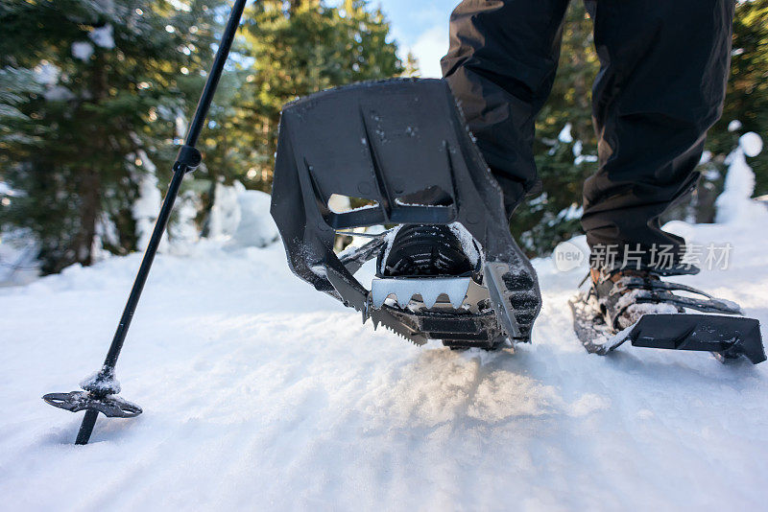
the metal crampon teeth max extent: 0.092 m
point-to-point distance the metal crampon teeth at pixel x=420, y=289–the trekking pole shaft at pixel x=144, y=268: 0.309 m
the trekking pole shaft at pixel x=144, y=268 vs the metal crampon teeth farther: the trekking pole shaft
